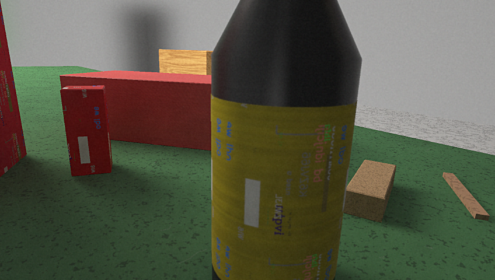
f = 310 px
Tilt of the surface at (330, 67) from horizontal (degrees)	90
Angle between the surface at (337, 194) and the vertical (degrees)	0
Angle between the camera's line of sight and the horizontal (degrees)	16
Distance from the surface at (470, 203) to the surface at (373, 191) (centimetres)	8.4
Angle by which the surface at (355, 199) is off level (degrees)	90
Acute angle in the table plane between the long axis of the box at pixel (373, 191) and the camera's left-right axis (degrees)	60
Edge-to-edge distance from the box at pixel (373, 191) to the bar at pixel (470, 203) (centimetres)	4.9
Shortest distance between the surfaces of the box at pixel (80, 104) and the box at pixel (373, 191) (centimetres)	20.2
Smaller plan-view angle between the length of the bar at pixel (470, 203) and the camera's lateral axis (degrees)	73
